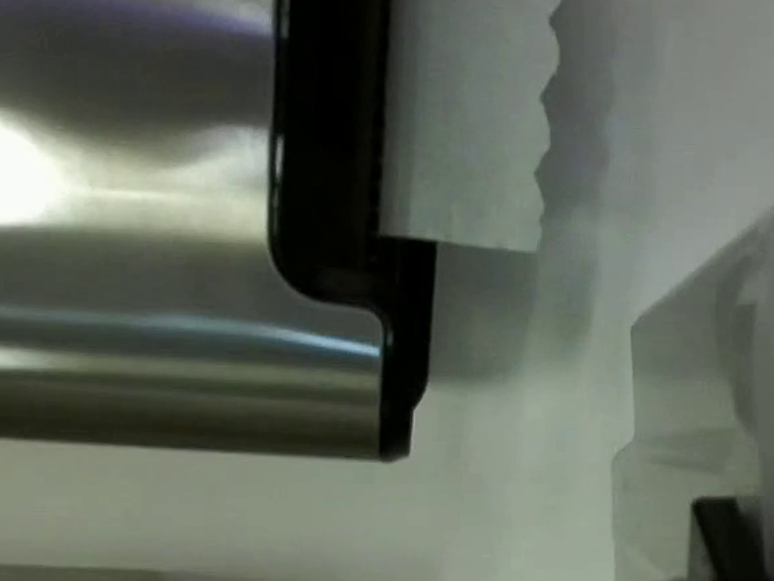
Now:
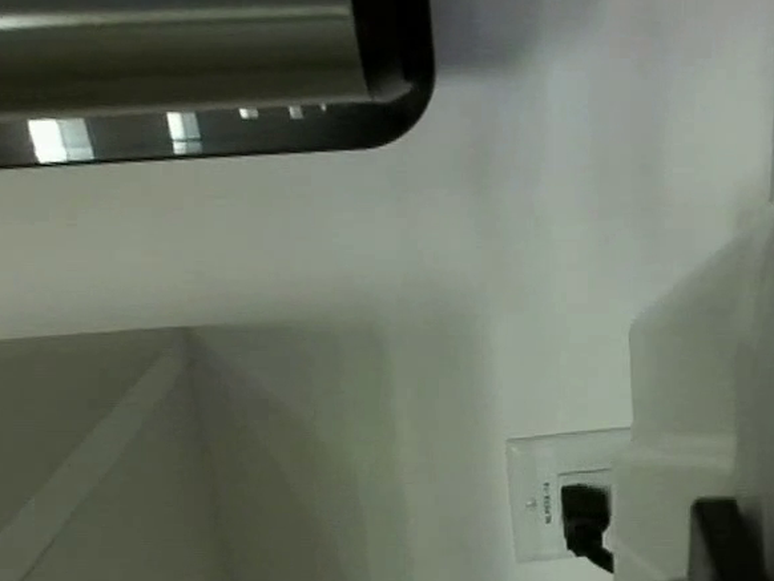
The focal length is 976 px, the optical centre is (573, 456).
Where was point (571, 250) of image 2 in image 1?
[527, 543]
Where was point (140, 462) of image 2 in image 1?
out of view
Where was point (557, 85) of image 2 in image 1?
[534, 404]
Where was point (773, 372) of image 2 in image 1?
moved
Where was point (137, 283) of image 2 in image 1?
[119, 530]
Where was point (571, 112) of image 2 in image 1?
[542, 427]
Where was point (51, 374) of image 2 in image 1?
out of view
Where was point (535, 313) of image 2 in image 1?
out of view
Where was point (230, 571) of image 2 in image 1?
out of view
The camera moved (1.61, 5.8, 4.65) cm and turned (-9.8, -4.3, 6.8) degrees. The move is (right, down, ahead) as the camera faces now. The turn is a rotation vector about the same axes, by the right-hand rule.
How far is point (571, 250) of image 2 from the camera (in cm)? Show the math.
Match in image 1: (527, 543)
Lens distortion: small
With the camera's turn undone = (527, 543) rotated by (9.8, 4.3, -6.8) degrees = (601, 376)
Disparity in y = 376 − 250 = 126 px
Pixels from centre = 376 − 456 = -80 px
Depth = (focal length × move down − pixels from centre × move ahead) / disparity = (976 × 5.8 − (-80) × 4.65) / 126 = (5660.8 − (-372)) / 126 = 6032.8 / 126 = 47.9 cm
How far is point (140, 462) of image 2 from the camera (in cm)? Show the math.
Match in image 1: out of view, so can't triangulate
Depth by eye ≈ 39.1 cm
